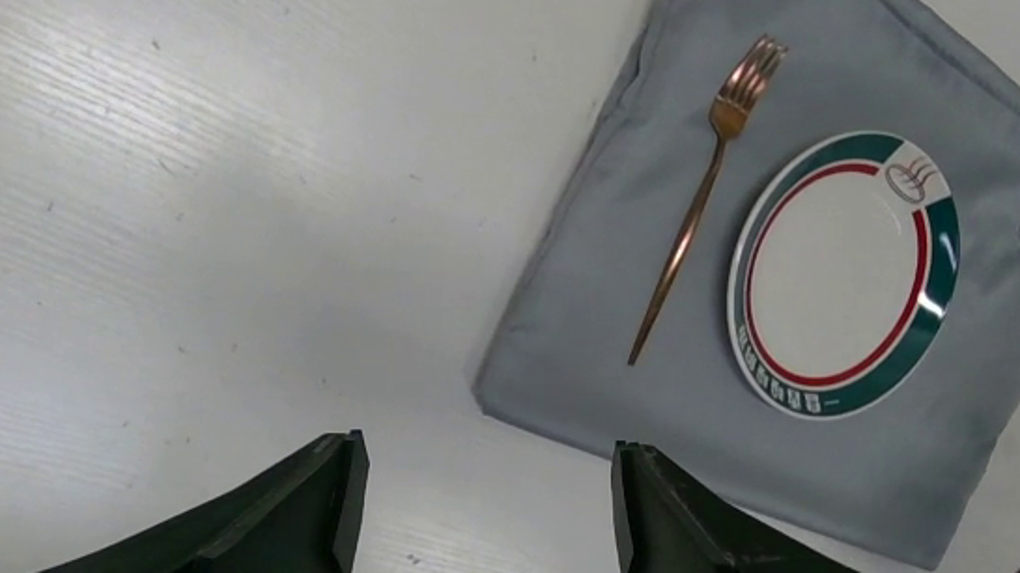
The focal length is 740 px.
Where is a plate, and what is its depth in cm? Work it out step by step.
Location: (843, 271)
Opposite edges: (789, 413), (896, 136)
Apparent size = sqrt((896 - 789)^2 + (413 - 136)^2) = 297 px
True size: about 20.4 cm
Depth = focal length * true size / apparent size = 740 * 20.4 / 297 = 50.8 cm
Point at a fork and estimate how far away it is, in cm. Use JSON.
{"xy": [740, 94], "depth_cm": 45.5}
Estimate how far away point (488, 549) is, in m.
0.485
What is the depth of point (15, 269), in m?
0.350
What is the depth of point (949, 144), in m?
0.524
